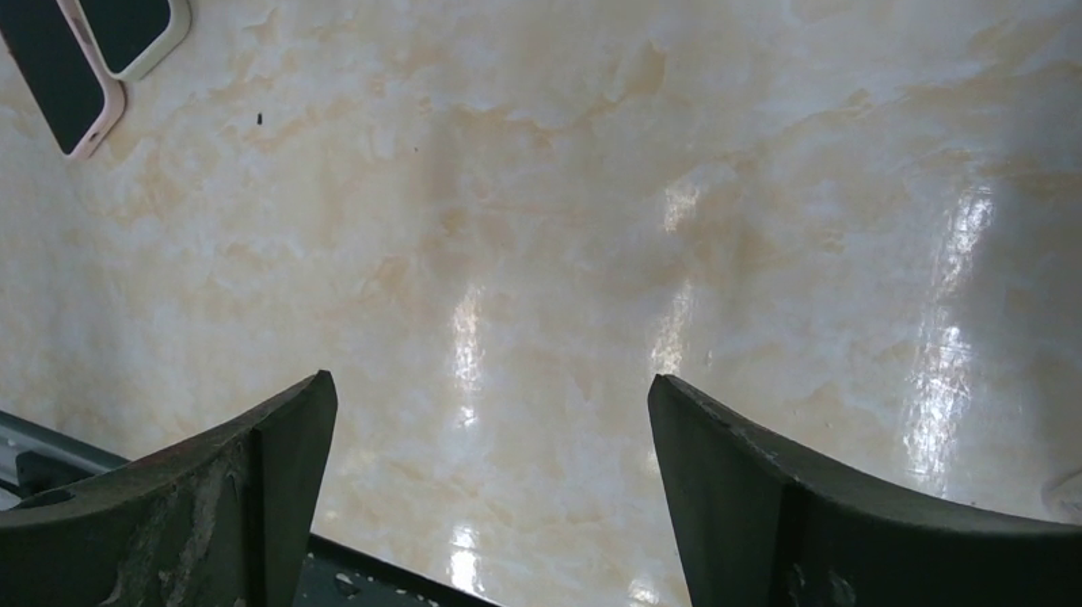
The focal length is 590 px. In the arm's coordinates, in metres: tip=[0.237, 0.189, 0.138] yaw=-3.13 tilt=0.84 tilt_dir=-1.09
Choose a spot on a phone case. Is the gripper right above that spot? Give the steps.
Phone case: pixel (178, 27)
Where the gripper would land: (623, 315)
Offset right in the image ≈ -0.263 m
Offset up in the image ≈ 0.153 m
Image right, in the arm's axes = (cos(yaw), sin(yaw)) = (cos(-3.13), sin(-3.13)) = (-1.000, -0.012)
Image up, in the arm's axes = (-sin(yaw), cos(yaw)) = (0.012, -1.000)
Move = offset right × image right + offset up × image up = -0.263 × (-1.000, -0.012) + 0.153 × (0.012, -1.000) = (0.265, -0.150) m
Target = tip + move = (0.237, 0.189) + (0.265, -0.150) = (0.502, 0.039) m
Length of the move = √(0.265² + (-0.150)²) = 0.305 m
Lined up (within 0.02 m)? 0.305 ≥ 0.02, so no
